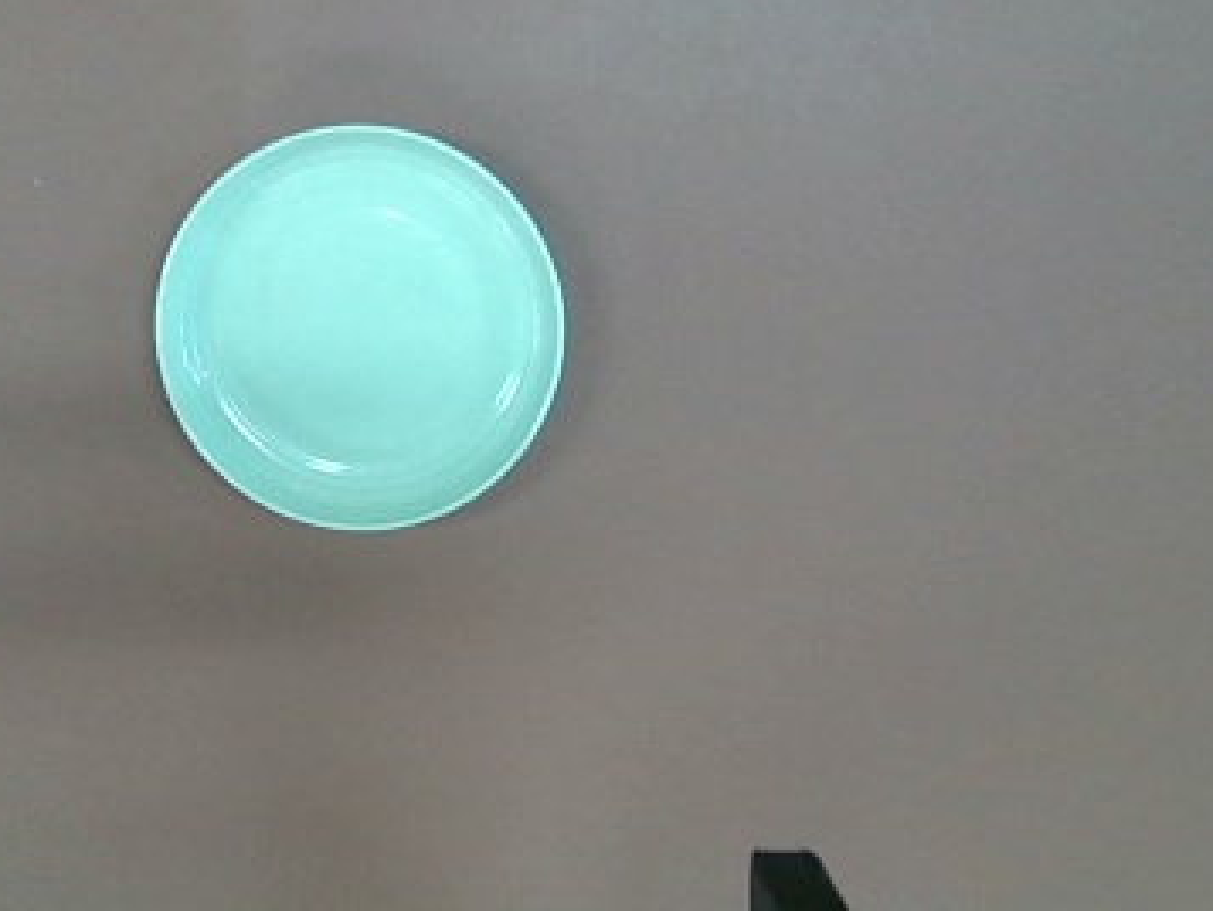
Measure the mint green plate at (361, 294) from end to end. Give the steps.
Physical size ≈ 19.7 cm
Endpoints: (157, 326), (562, 326)
Size in pixels = 562 - 157 = 405 px
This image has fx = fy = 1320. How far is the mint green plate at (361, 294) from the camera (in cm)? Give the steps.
Distance = focal length · physical size / size in pixels = 1320 · 19.7 / 405 = 64.2 cm
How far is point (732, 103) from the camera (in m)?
0.64
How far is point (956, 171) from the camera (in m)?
0.64
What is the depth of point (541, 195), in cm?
64.7
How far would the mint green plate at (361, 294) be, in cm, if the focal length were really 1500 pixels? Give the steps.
Distance = focal length · physical size / size in pixels = 1500 · 19.7 / 405 = 73.0 cm
